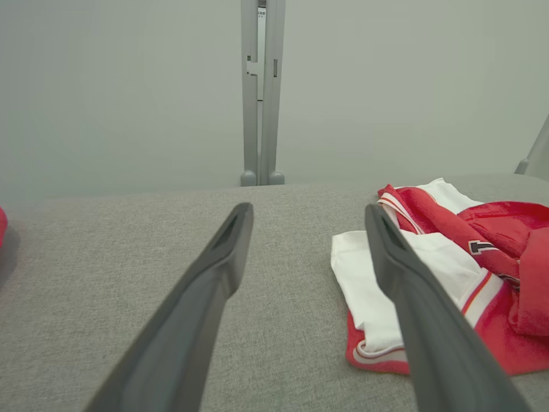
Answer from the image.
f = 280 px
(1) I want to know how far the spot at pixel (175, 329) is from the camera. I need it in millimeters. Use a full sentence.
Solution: The estimated depth of the spot at pixel (175, 329) from the camera is 64 mm.
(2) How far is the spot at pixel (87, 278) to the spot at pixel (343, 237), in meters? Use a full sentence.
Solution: A straight line from the spot at pixel (87, 278) to the spot at pixel (343, 237) would be 0.211 m long.
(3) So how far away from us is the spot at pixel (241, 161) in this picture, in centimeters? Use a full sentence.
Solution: The spot at pixel (241, 161) appears at a camera distance of 68.7 cm.
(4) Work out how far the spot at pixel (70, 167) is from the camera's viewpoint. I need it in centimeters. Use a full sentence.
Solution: From the lens, the spot at pixel (70, 167) is about 61.1 cm away.
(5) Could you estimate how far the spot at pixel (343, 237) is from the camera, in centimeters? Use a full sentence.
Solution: Relative to the camera, the spot at pixel (343, 237) sits at a depth of 24.3 cm.
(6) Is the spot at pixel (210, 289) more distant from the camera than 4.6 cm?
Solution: yes
